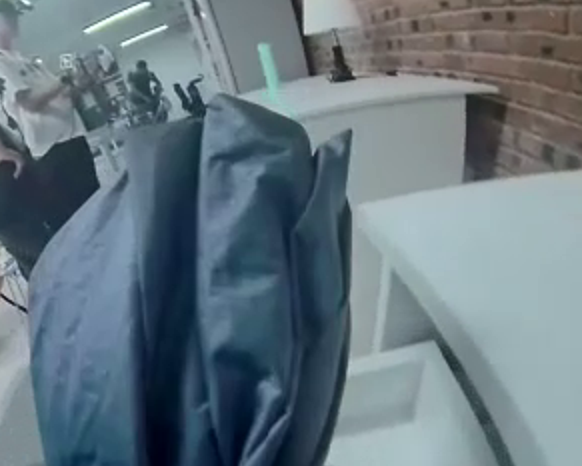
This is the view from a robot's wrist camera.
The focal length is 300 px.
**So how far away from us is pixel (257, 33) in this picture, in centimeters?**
The camera is 187.8 cm from pixel (257, 33).

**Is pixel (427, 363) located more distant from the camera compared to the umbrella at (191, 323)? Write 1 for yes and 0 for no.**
1

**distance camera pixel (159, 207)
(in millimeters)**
I'd estimate 66 mm.

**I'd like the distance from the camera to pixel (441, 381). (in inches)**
It's 8.9 in away.

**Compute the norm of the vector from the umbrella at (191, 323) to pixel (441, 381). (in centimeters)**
That's roughly 23.5 cm.

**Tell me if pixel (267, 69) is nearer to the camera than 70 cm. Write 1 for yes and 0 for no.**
0

